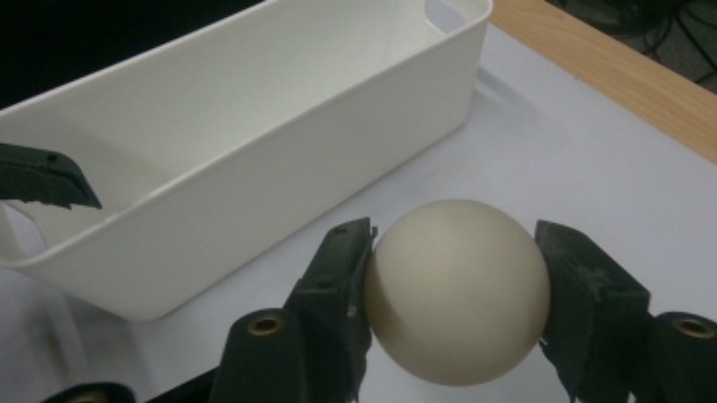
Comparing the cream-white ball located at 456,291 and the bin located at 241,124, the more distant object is the bin.
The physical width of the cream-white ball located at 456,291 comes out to 3.8 centimetres.
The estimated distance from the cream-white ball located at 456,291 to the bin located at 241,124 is 26.5 centimetres.
